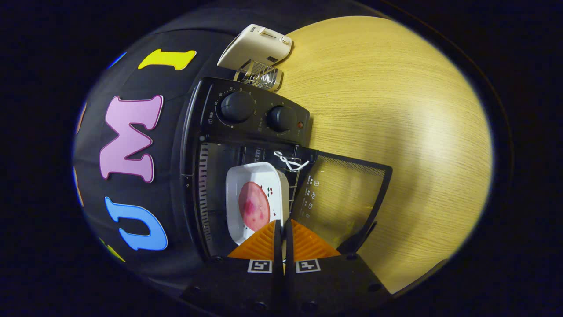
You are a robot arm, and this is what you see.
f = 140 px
Can you see whether the point at column 271, row 245 or the point at column 374, row 151 is farther from the camera? Return JSON.
Answer:
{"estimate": "point at column 374, row 151"}
Need depth of the point at column 353, row 72 from the camera. Give it in centimetres. Return JSON.
Answer:
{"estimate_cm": 16.0}
what depth is the light wooden bench @ column 396, row 132 at
Give it in centimetres. Return JSON.
Answer:
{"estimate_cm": 12.1}
